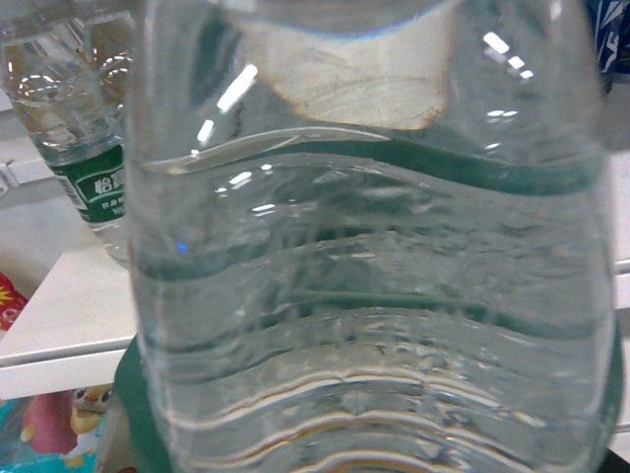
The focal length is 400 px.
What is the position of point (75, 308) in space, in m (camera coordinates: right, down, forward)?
(-0.217, 0.056, 0.345)

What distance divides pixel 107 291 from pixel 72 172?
11.4cm

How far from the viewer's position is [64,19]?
260mm

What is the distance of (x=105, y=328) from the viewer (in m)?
0.32

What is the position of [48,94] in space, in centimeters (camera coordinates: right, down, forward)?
(-18.9, -10.5, 27.1)

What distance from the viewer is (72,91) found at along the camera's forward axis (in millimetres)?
274

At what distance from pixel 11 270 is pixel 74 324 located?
0.49 m

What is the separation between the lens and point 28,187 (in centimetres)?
59.6

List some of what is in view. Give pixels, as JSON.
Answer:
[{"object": "clear ribbed water bottle", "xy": [364, 297]}]

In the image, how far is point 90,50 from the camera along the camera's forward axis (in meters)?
0.27

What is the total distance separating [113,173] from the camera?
30.7 centimetres

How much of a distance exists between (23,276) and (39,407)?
298mm

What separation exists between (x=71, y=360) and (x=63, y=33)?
238 mm

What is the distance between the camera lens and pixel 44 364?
309mm

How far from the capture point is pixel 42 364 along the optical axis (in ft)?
1.01
